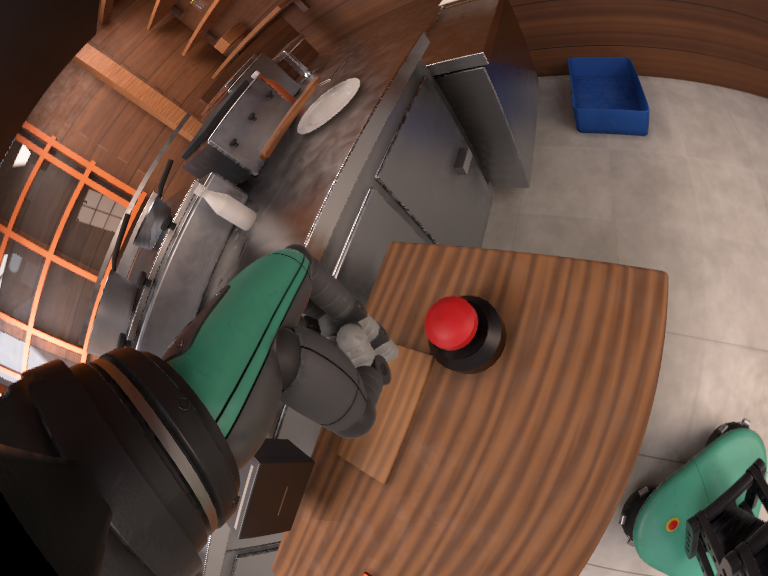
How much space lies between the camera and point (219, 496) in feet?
0.17

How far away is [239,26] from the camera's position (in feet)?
5.62

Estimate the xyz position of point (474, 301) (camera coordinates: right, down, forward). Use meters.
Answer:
(0.122, 0.018, 0.390)

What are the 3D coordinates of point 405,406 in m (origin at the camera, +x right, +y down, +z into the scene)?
(0.032, 0.179, 0.428)

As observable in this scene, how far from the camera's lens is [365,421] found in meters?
0.12

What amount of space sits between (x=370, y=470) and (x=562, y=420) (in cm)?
29.5

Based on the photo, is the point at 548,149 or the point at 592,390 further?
the point at 548,149

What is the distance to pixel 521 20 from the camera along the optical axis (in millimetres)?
1232

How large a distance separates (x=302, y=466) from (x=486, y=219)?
48.43 inches

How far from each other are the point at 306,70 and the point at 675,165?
2.21 meters

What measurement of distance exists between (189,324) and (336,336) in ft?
0.29

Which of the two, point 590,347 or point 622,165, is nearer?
point 590,347

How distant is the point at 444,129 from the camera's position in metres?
0.90

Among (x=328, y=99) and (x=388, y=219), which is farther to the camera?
(x=328, y=99)

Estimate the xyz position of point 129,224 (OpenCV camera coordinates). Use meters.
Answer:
(-2.198, -0.548, 1.890)

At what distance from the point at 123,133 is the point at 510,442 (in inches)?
126.18

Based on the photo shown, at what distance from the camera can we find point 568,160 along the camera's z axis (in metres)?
1.29

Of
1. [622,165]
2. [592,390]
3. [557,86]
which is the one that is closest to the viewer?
[592,390]

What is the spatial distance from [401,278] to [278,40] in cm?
218.7

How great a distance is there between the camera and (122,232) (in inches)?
26.36

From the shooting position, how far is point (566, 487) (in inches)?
10.41

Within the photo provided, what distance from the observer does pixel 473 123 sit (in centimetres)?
103.2

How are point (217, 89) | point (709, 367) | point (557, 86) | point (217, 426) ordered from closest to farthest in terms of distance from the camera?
point (217, 426)
point (709, 367)
point (217, 89)
point (557, 86)
